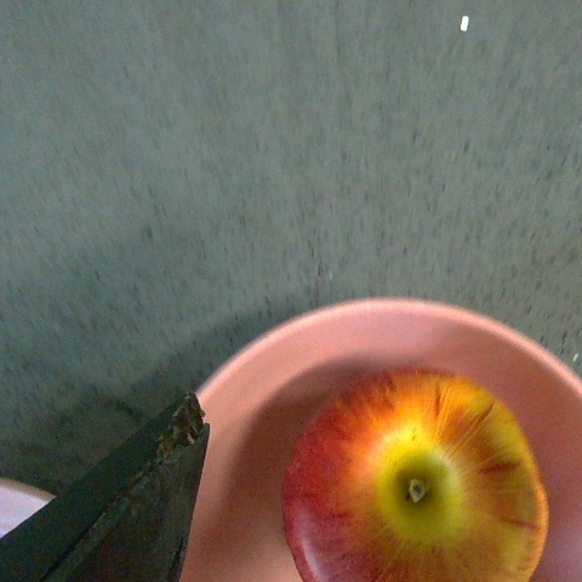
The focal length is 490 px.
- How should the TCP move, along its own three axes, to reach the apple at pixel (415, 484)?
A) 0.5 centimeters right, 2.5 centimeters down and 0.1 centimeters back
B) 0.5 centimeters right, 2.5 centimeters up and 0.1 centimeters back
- A
